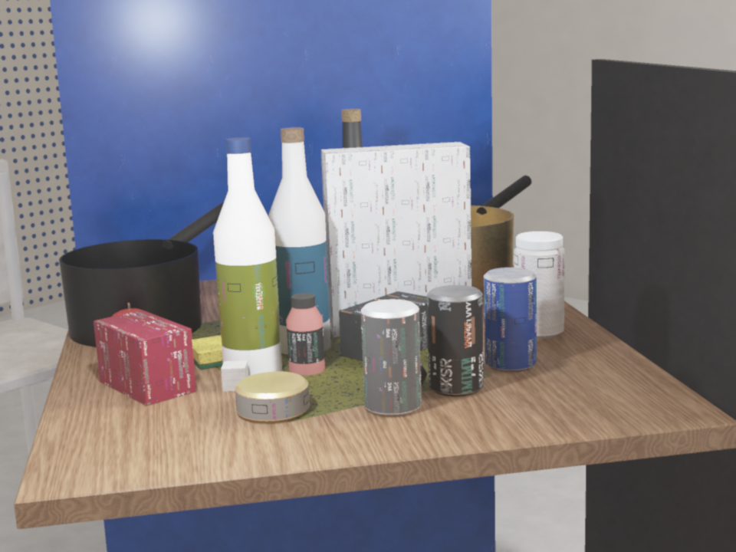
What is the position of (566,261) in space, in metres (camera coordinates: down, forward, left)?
(-0.058, 4.330, -0.807)

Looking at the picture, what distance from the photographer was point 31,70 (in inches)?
171.13

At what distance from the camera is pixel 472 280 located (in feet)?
5.558

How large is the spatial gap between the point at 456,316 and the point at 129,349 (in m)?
0.394

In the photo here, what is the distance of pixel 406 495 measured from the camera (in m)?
2.153

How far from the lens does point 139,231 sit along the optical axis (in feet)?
6.346

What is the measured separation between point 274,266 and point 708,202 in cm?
64.6

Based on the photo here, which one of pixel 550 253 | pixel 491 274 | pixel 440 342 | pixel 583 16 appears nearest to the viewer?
pixel 440 342

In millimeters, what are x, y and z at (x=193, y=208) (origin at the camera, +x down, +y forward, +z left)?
(-123, 1942, 317)

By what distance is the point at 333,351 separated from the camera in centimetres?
145.4

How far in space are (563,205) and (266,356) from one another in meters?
3.100

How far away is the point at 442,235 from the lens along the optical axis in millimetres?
1506

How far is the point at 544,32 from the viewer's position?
418.7 cm

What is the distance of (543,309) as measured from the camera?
146.0 centimetres

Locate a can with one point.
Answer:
(272, 397)

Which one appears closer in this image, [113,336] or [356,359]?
[113,336]

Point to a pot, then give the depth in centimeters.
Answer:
(134, 285), 148.4 centimeters

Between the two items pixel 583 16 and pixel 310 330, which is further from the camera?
pixel 583 16

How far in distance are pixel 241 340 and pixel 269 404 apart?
16.1cm
